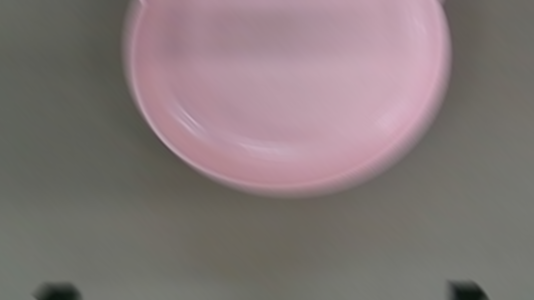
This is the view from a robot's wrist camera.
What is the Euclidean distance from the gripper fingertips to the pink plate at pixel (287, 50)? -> 10.1 inches.
